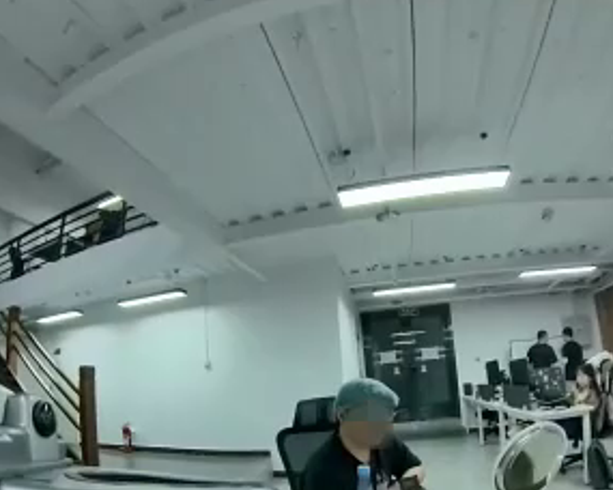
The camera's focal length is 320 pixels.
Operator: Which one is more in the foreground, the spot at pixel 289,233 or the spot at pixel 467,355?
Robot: The spot at pixel 289,233.
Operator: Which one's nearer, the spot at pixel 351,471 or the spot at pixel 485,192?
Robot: The spot at pixel 351,471.
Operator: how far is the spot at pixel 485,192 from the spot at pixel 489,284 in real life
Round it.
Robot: ~2.3 m.
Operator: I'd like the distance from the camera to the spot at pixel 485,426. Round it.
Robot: ~4.0 m.
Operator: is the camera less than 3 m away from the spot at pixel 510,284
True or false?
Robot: False.
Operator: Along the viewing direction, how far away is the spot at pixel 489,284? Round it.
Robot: ~4.5 m.
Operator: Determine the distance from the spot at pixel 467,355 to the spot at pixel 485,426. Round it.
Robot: ~1.2 m.
